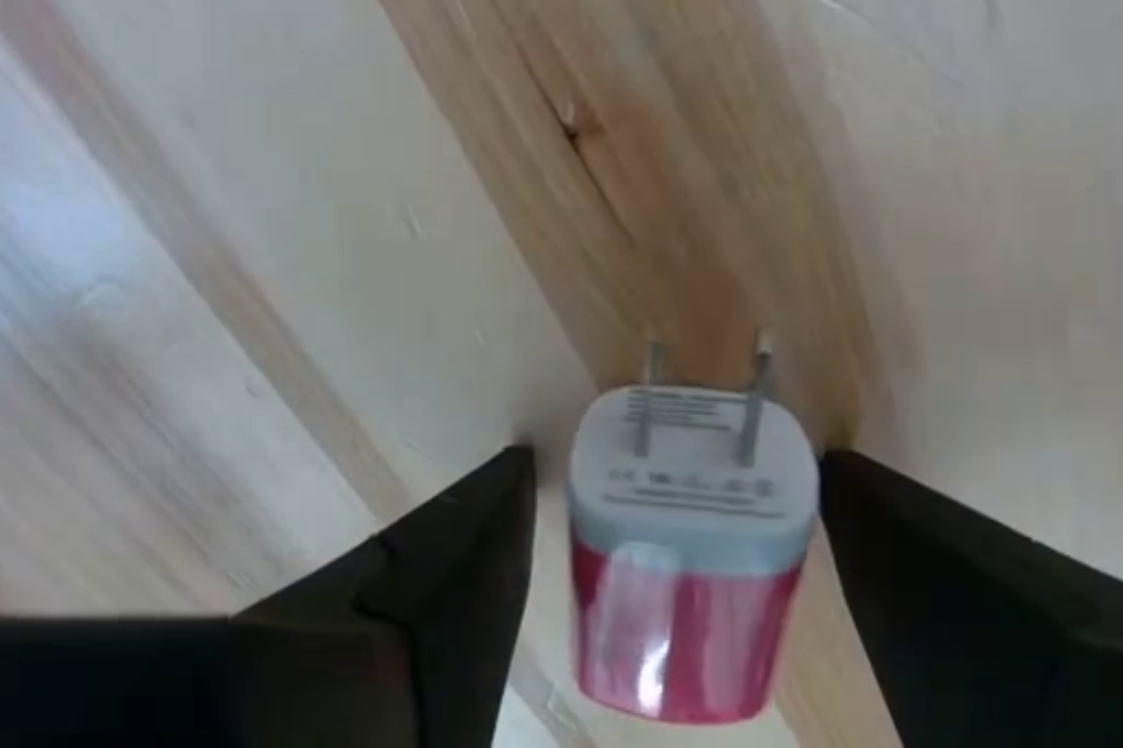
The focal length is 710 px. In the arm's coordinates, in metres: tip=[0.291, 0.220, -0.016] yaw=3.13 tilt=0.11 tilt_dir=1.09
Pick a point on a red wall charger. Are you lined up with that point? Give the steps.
Red wall charger: at (694, 562)
Spot straight below the gripper: (681, 476)
Gap right in the picture ~ 0.000 m
Gap up in the picture ~ 0.008 m (as if seen from straight overhead; perspective puts the point's pixel below the landing spot)
Picture right, in the arm's axes = (cos(yaw), sin(yaw)) = (cos(3.13), sin(3.13)) = (-1.000, 0.012)
Picture up, in the arm's axes = (-sin(yaw), cos(yaw)) = (-0.012, -1.000)
Move = gap right * picture right + gap up * picture up = 0.000 * (-1.000, 0.012) + 0.008 * (-0.012, -1.000) = (0.000, -0.008) m
Goal = tip + move = (0.291, 0.220) + (0.000, -0.008) = (0.291, 0.212) m
Distance to move = sqrt(0.000**2 + (-0.008)**2) = 0.008 m
Lined up (within 0.02 m)? 0.008 < 0.02, so yes
